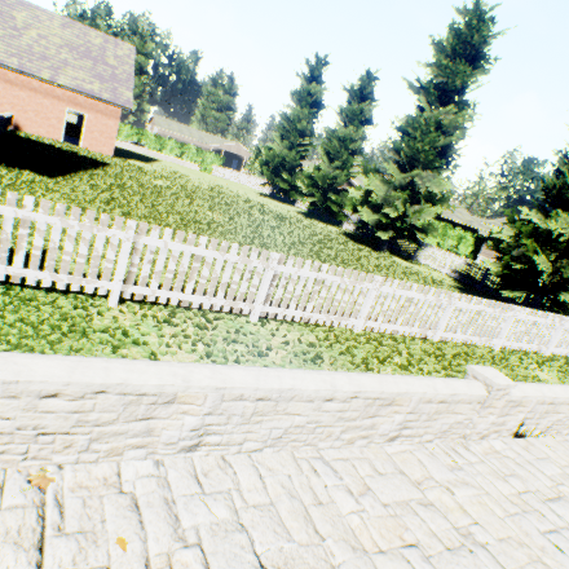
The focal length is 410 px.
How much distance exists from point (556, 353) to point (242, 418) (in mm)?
12713

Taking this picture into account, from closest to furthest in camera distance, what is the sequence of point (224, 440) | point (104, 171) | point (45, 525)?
point (45, 525), point (224, 440), point (104, 171)

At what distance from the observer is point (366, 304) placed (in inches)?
337

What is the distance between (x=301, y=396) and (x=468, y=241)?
4861cm

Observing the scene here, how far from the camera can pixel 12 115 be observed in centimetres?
2347

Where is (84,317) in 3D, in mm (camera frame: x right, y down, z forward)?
(-2729, 447, 5492)

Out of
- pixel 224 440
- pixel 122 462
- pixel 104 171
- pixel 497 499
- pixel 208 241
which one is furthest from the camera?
pixel 104 171

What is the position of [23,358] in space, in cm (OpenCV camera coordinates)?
(-182, 52, 279)

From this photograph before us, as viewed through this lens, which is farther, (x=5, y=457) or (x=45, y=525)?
(x=5, y=457)

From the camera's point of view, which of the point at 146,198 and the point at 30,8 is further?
the point at 30,8

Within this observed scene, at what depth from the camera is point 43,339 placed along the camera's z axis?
470 centimetres

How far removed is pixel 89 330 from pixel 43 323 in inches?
21.5

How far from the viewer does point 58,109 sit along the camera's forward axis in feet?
83.9

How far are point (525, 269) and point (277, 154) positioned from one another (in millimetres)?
23835

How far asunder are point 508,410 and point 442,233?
42625 mm

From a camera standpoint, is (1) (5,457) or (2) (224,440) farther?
(2) (224,440)

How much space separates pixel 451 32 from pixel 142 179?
686 inches

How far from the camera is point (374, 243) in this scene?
28.5 meters

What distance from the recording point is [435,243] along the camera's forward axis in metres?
45.2

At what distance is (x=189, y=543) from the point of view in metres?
2.85

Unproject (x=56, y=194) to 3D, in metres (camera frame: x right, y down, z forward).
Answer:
(-6.41, -2.52, 11.29)

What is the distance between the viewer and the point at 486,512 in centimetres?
437

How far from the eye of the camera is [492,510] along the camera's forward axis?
444cm
